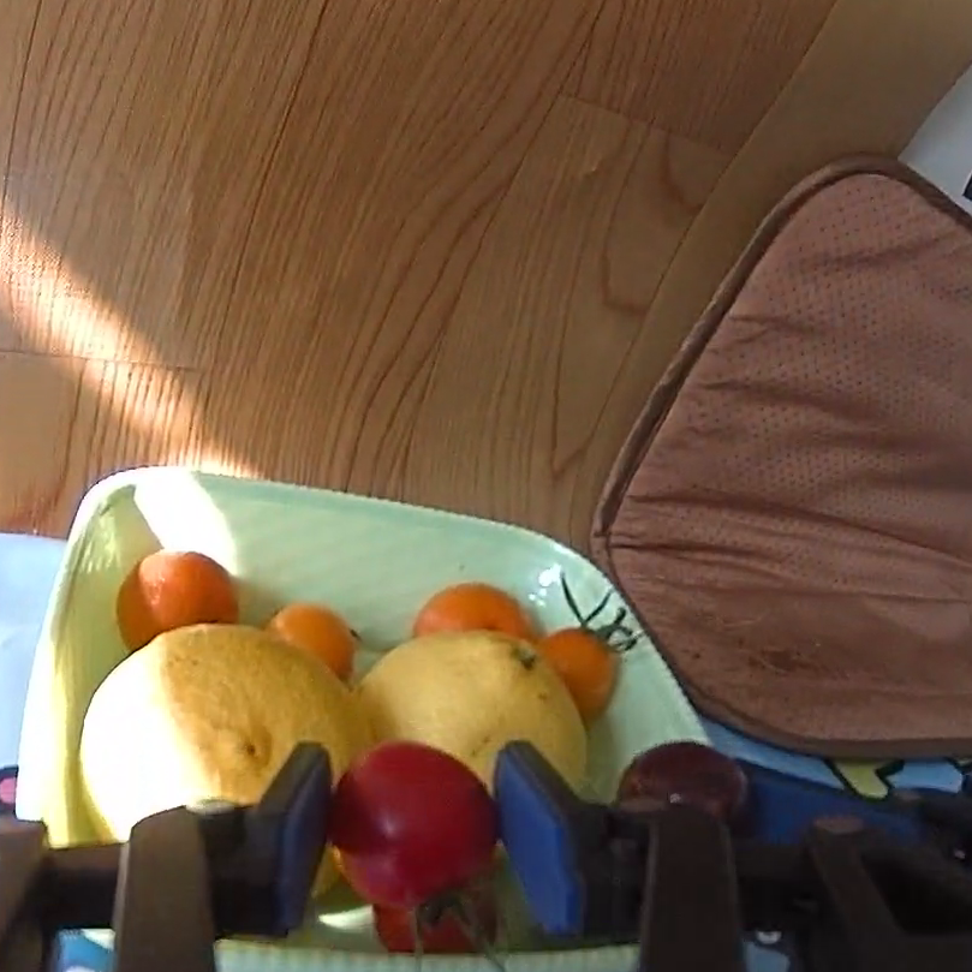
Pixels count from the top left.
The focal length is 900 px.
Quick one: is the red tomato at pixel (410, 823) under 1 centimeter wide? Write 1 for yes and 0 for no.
0
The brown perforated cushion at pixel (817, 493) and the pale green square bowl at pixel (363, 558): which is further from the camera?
The brown perforated cushion.
